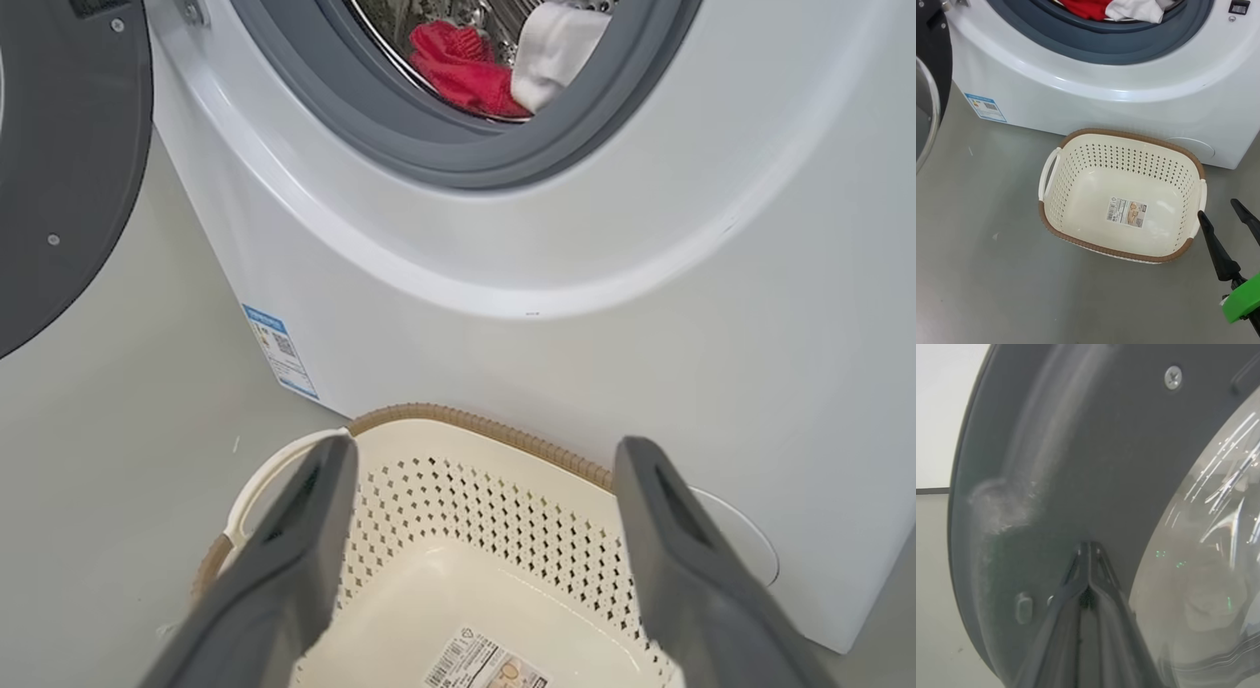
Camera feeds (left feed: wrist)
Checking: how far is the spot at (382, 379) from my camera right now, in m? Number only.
0.595
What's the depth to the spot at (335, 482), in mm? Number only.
97
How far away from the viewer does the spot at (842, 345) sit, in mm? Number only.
298
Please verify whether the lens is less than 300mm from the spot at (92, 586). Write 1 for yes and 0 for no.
0
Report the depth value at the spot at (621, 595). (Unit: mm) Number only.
463
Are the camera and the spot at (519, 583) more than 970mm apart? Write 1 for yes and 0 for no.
0
